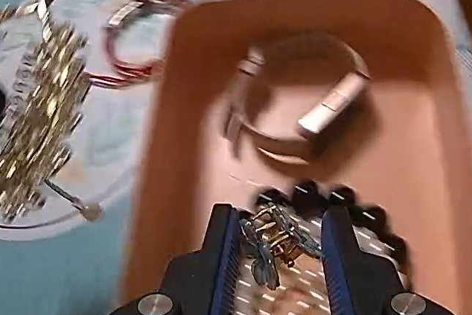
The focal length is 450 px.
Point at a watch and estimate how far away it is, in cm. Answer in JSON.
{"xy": [316, 126], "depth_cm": 18.8}
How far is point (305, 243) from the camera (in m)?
0.174
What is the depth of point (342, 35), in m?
0.216
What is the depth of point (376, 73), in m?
0.224
